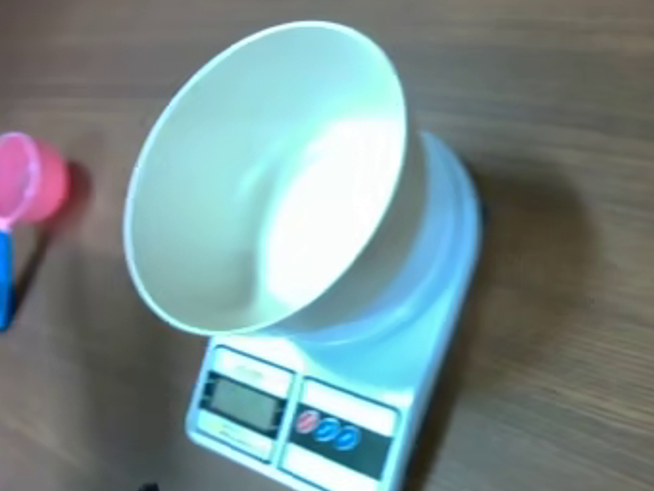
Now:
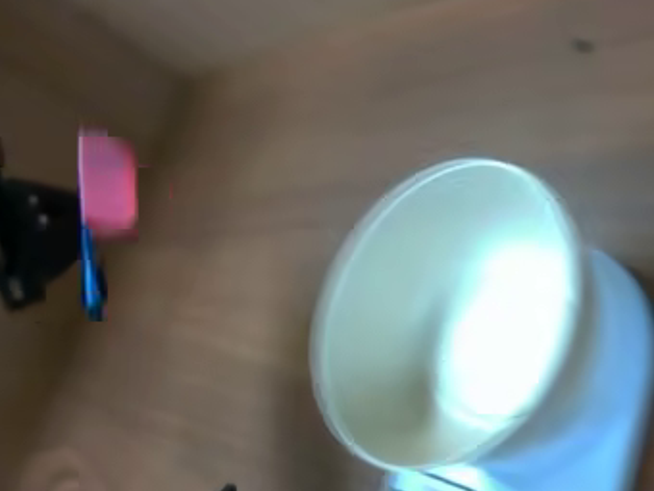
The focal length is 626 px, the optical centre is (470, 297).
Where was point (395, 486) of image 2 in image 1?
[211, 367]
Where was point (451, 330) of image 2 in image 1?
[278, 207]
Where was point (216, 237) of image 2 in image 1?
[18, 96]
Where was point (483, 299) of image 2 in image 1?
[315, 177]
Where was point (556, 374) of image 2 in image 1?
[374, 242]
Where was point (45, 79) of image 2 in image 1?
out of view
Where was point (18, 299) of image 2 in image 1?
out of view
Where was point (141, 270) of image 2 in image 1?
out of view
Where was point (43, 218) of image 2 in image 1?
out of view
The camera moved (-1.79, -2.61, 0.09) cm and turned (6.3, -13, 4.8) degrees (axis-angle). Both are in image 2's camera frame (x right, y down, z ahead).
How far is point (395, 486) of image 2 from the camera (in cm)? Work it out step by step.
Same point in image 1: (211, 367)
Lens distortion: small
Corrected for the turn = (211, 367) rotated by (-6.3, 13, -4.8) degrees = (371, 446)
Parallax in y = 446 − 486 = -40 px
Pixels from centre = 446 − 297 = 149 px
Depth = (focal length × move down − pixels from centre × move ahead) ÷ parallax = (626 × (-2.61) − 149 × 0.09) ÷ (-40) = (-1633.86 − 13.41) ÷ (-40) = -1647.27 ÷ (-40) = 41.2 cm
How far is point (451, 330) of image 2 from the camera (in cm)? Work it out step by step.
Same point in image 1: (278, 207)
Lens distortion: small
Corrected for the turn = (278, 207) rotated by (-6.3, 13, -4.8) degrees = (423, 289)
Parallax in y = 289 − 330 = -41 px
Pixels from centre = 289 − 297 = -8 px
Depth = (focal length × move down − pixels from centre × move ahead) ÷ parallax = (626 × (-2.61) − (-8) × 0.09) ÷ (-41) = (-1633.86 − (-0.72)) ÷ (-41) = -1633.14 ÷ (-41) = 39.8 cm
